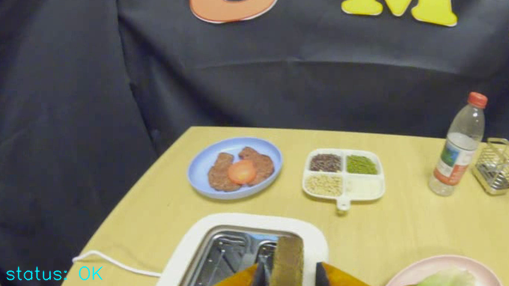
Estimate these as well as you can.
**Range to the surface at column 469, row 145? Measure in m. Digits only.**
0.285

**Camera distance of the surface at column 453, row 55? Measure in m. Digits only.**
0.492

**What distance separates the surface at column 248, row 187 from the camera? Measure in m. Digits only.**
0.450

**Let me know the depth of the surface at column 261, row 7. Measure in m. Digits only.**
0.586

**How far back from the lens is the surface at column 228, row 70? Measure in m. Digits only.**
0.702

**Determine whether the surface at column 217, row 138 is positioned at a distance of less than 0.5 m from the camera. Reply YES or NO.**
NO

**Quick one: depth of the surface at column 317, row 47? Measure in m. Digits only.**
0.617

